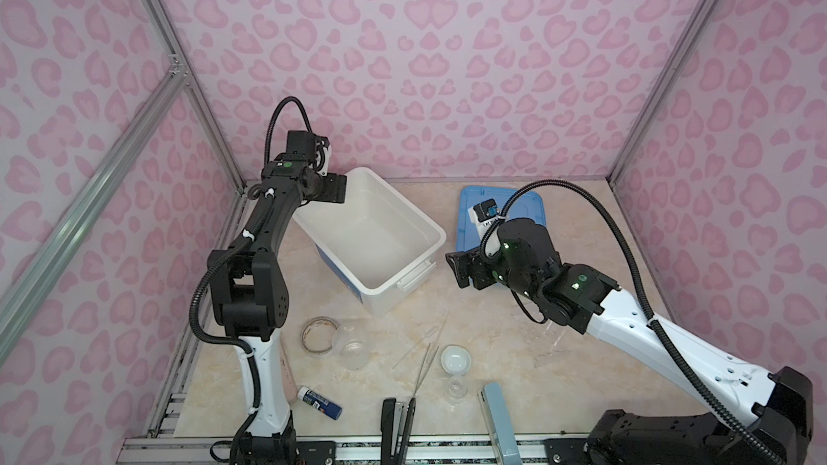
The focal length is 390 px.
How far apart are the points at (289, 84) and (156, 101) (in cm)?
30.6
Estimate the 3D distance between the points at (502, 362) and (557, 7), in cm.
80.6
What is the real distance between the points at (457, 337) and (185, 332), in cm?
67.0
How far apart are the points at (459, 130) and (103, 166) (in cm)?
83.2
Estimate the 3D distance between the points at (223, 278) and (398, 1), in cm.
69.0
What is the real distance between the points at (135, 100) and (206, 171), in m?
0.301
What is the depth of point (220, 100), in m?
1.044
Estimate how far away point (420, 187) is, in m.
1.218
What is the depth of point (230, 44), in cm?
93.5
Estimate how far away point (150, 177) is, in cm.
86.9
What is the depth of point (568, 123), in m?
1.114
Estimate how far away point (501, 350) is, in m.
0.895
